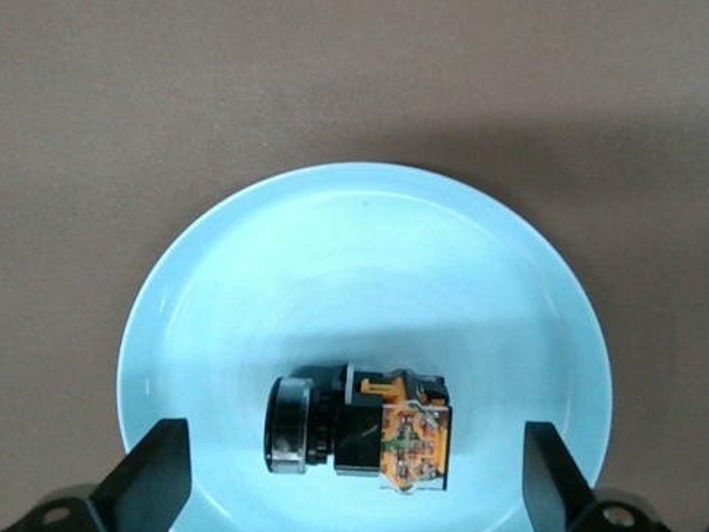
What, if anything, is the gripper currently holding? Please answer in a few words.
Nothing; the gripper is empty.

What's the depth of the orange switch at (360, 430) in this frame?
Somewhere near 8.1 in.

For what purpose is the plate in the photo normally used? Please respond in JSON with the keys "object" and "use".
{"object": "plate", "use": "serving or holding food"}

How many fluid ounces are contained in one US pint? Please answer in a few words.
16 US fluid ounces

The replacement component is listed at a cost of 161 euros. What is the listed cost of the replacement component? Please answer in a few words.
161 euros

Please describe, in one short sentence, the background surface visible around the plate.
The background is a plain, brownish surface.

